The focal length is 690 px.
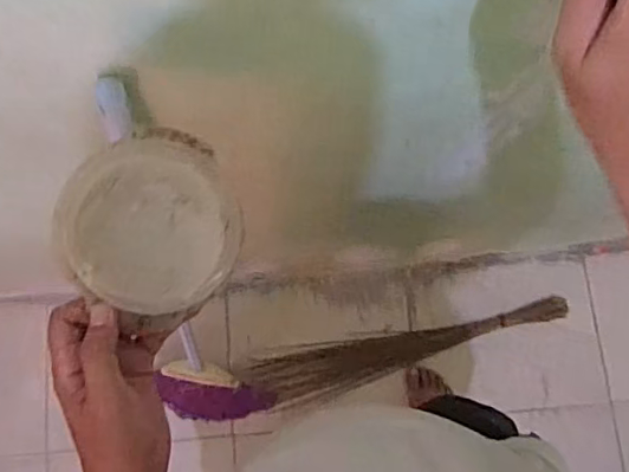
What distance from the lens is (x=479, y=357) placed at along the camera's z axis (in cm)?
150.8

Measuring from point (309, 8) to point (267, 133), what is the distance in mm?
226

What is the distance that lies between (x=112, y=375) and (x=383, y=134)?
0.42 m

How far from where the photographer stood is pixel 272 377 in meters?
1.48

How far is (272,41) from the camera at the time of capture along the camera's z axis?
520mm

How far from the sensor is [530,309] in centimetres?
149.7

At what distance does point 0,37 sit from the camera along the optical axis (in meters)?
0.48

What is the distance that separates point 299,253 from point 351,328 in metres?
0.21

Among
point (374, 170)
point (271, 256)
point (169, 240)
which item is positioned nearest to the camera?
point (169, 240)

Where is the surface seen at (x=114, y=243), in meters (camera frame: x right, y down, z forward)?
(-0.156, 0.006, 0.530)

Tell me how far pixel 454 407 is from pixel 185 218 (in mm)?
694

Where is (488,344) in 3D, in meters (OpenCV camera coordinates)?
(0.381, 0.238, 1.507)

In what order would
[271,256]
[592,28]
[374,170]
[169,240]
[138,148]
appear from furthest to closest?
[271,256] > [374,170] > [169,240] > [138,148] > [592,28]

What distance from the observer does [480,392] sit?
1.50 meters

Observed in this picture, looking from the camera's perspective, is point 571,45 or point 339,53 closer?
point 571,45

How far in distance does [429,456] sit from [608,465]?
1179mm

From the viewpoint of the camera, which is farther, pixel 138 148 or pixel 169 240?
pixel 169 240

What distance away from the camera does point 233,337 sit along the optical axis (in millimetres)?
1448

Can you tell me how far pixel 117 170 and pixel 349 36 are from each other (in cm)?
20.6

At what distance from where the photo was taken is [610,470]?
56.51 inches

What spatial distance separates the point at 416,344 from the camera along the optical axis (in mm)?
1531

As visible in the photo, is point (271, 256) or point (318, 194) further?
point (271, 256)

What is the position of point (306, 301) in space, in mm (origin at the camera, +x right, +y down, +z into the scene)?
(-17, 141, 1492)
